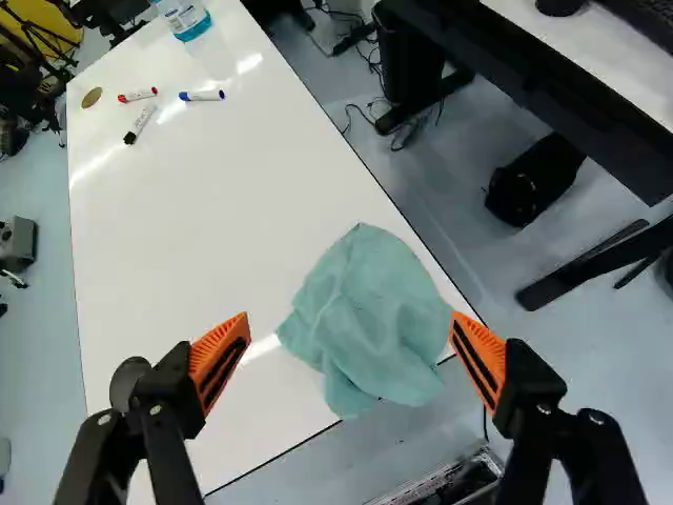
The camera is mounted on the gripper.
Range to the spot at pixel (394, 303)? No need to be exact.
Roughly 273 mm.
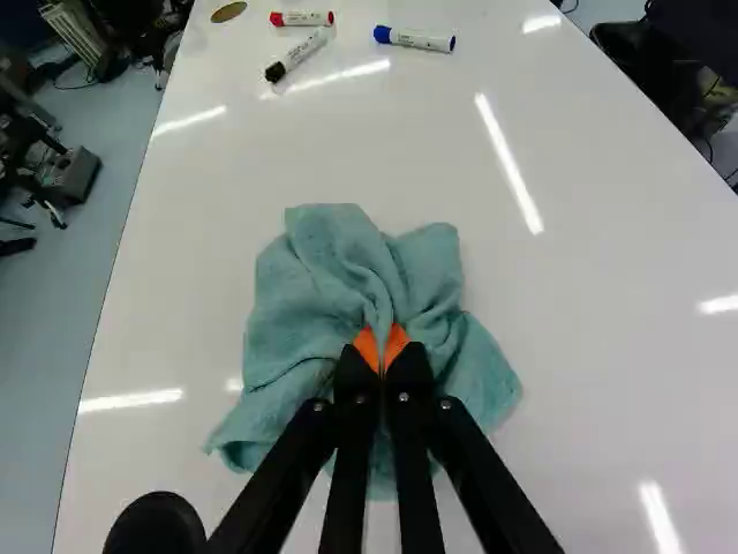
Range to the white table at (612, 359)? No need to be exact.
Roughly 176 mm.
